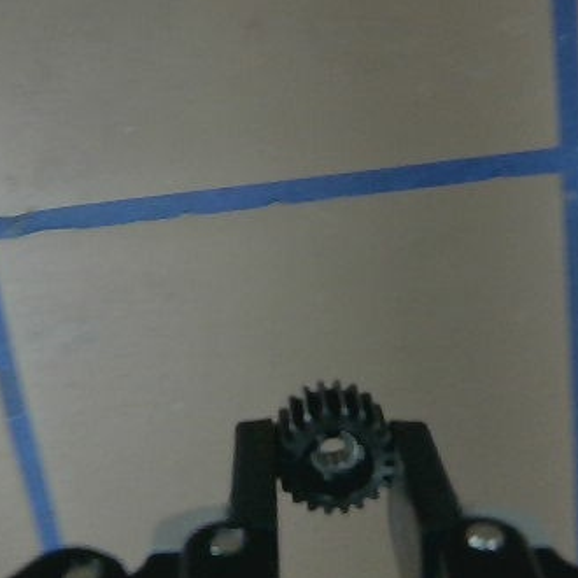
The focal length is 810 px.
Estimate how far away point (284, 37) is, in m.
0.304
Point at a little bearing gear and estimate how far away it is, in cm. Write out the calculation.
Position in the image: (331, 429)
Opposite edges: (334, 383), (339, 509)
Size in the image = √((339 − 334)² + (509 − 383)²) = 126 px
Physical size ≈ 2.1 cm
Distance from the camera = focal length × physical size ÷ size in the image = 810 × 2.1 ÷ 126 = 13.5 cm
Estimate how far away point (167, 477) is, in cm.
35.7
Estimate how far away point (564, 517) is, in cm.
36.2
